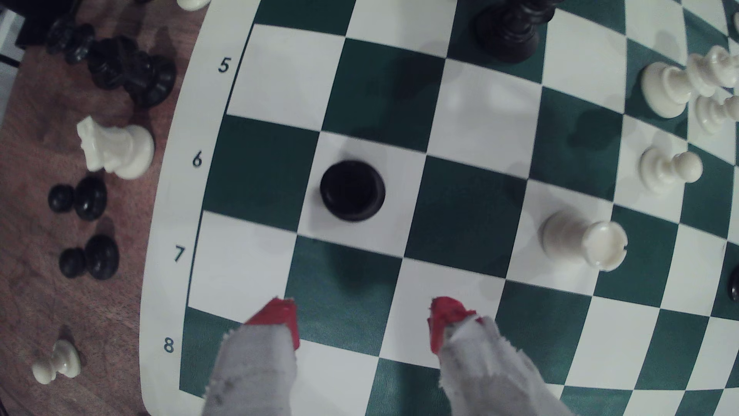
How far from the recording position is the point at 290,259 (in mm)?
163

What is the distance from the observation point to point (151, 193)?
0.532 feet

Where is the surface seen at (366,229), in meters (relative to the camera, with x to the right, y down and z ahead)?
(-0.007, 0.004, 0.163)

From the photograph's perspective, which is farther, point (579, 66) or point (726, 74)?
point (579, 66)

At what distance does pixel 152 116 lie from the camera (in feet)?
0.534

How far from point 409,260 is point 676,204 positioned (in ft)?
0.384

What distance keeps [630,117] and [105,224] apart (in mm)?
218

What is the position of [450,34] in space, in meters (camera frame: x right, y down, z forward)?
(0.023, -0.068, 0.164)

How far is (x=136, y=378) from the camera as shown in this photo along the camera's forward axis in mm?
161

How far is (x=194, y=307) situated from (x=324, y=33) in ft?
0.370

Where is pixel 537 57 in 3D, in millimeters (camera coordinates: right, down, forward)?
(57, -61, 165)

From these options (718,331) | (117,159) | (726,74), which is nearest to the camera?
(726,74)

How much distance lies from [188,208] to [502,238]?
0.114 m

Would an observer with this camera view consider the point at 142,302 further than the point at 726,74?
Yes

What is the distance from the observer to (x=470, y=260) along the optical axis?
0.164 m

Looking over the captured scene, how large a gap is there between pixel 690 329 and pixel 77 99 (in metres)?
0.296

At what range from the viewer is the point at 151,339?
0.527 feet

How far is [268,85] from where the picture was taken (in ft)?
0.534

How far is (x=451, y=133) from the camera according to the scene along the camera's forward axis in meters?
0.164

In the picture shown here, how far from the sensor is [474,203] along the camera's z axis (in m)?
0.164

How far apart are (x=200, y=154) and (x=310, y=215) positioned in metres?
0.048

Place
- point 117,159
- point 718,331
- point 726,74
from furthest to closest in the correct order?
point 718,331 > point 117,159 > point 726,74
